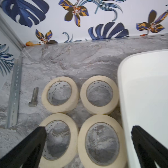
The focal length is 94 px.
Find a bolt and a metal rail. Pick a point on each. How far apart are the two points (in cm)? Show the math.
Bolt: at (33, 96), depth ~ 32.7 cm
Metal rail: at (15, 94), depth ~ 35.3 cm
Difference across the image ~ 8.3 cm
Depth difference = 35.3 - 32.7 = 2.6 cm
Total distance = sqrt(difference across the image**2 + depth difference**2) = sqrt(8.3**2 + 2.6**2) = 8.7 cm
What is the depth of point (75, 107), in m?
0.303
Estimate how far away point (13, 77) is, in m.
0.398
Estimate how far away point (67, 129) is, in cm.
27.2
